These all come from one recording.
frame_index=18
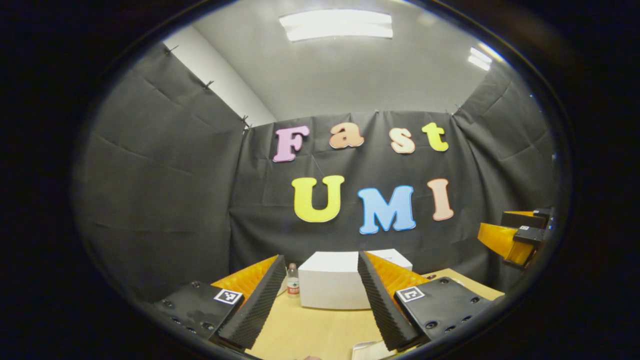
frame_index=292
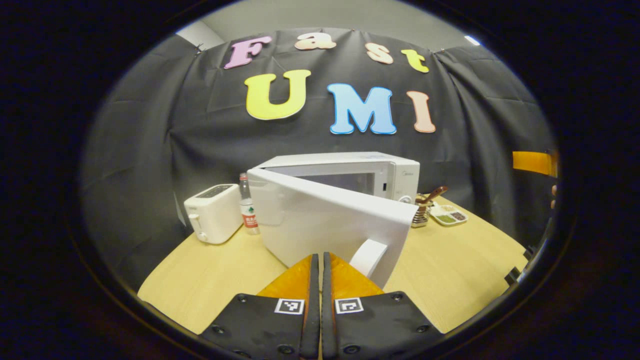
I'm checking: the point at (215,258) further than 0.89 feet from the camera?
yes
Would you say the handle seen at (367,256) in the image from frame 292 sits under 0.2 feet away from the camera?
no
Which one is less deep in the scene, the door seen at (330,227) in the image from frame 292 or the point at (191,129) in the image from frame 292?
the door seen at (330,227) in the image from frame 292
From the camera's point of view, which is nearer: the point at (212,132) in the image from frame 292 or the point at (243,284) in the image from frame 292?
the point at (243,284) in the image from frame 292
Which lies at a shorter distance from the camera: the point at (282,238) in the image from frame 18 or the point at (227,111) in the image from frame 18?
the point at (282,238) in the image from frame 18
